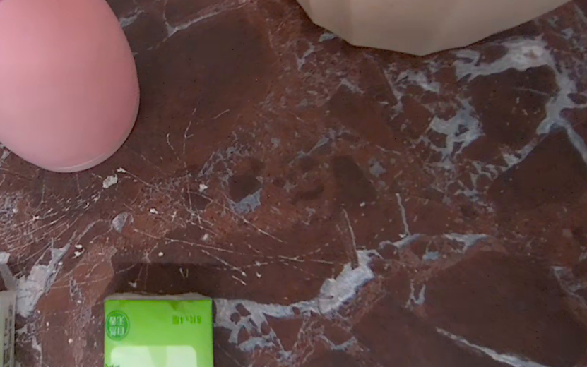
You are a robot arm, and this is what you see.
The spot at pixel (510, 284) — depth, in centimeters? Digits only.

29.2

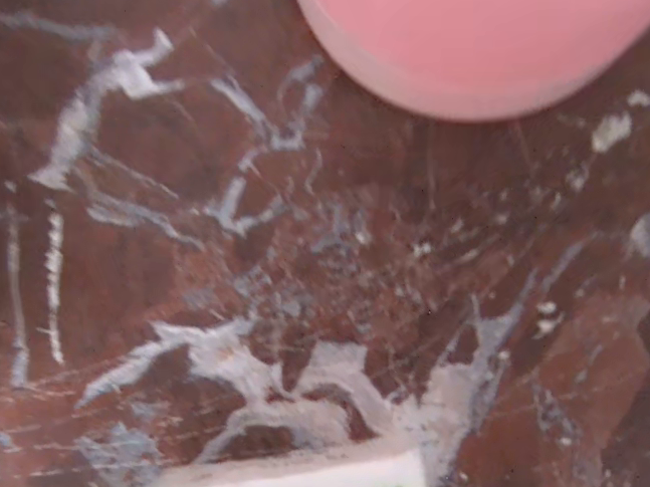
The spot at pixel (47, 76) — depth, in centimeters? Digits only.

16.0

